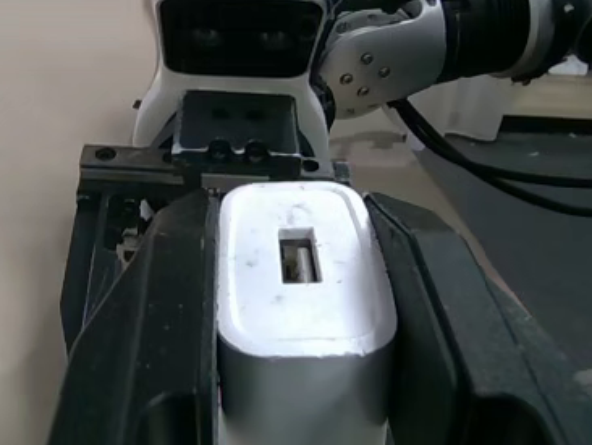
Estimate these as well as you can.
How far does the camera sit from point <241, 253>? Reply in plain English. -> 8.6 centimeters.
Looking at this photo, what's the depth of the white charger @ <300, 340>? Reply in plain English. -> Somewhere near 7.6 centimeters.
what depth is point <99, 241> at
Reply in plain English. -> Somewhere near 17.0 centimeters.
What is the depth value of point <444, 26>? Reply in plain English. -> It's about 28.0 centimeters away.
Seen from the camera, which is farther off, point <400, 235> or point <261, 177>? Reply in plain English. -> My answer is point <261, 177>.
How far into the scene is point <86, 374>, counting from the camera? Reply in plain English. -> Somewhere near 6.2 centimeters.
